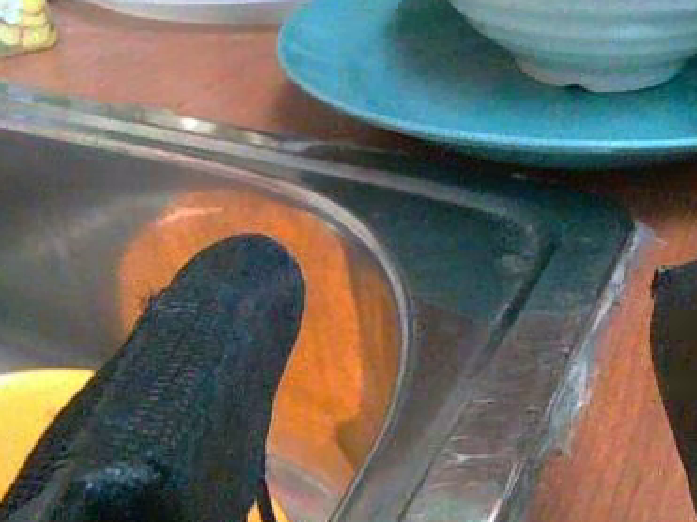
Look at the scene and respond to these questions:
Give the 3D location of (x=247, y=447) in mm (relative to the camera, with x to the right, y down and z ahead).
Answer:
(-10, 19, 80)

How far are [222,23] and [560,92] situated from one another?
0.231m

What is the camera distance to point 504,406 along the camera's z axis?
0.172 metres

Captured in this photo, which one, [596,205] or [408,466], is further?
[596,205]

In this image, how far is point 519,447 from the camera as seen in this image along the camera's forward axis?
0.531 feet

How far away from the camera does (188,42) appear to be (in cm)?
43.3

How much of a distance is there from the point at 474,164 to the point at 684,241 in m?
0.076

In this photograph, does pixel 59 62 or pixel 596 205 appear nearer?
pixel 596 205

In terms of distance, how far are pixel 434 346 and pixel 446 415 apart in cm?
2.5

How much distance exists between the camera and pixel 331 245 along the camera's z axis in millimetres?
262

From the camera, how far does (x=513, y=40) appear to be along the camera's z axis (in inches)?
11.22

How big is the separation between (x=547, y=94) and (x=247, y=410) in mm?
255

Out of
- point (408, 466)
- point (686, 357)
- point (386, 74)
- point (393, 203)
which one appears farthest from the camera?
point (386, 74)

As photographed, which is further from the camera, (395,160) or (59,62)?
(59,62)

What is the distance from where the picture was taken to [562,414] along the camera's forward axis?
0.172m

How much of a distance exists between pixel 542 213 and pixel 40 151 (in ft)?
0.735

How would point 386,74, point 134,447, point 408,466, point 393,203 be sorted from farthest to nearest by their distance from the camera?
point 386,74 → point 393,203 → point 408,466 → point 134,447

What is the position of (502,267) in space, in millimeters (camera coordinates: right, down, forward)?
(45, 2, 217)

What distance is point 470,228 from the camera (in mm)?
237

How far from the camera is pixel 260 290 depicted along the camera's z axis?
0.289 feet

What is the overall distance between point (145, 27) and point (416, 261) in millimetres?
313

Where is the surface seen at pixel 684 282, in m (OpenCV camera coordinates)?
(0.041, 0.003, 0.090)

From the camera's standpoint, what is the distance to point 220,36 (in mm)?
438
